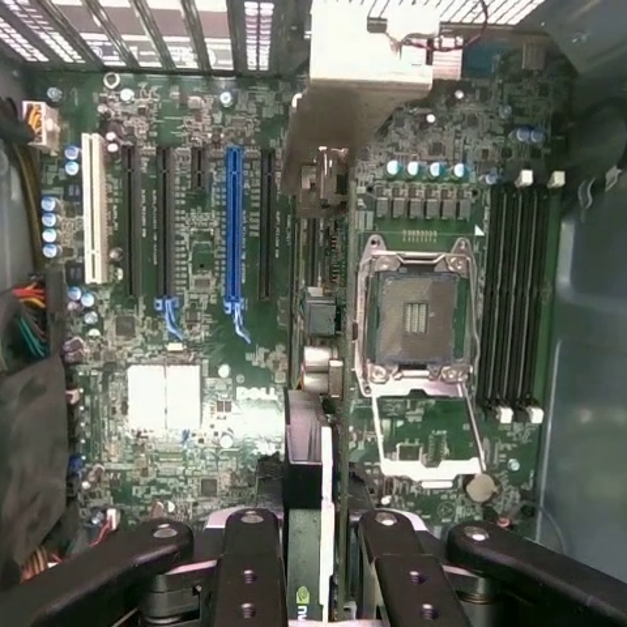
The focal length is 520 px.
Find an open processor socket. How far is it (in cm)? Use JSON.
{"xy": [417, 302], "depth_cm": 32.4}
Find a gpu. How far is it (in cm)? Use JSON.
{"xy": [310, 451], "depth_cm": 12.6}
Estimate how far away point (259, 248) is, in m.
0.313
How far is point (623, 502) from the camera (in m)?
0.263
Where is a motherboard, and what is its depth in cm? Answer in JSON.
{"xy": [180, 391], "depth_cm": 32.1}
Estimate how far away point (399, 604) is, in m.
0.075
